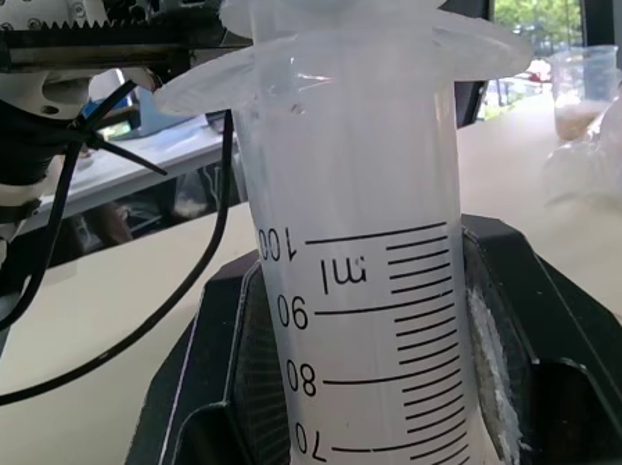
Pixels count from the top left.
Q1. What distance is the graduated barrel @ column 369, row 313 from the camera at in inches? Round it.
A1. roughly 3 in

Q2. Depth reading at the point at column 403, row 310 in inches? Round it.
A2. roughly 3 in

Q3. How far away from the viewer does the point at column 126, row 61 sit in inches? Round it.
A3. roughly 5 in

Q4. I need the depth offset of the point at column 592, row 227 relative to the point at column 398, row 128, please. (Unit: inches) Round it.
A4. roughly 13 in

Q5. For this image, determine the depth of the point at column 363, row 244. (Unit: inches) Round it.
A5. roughly 3 in

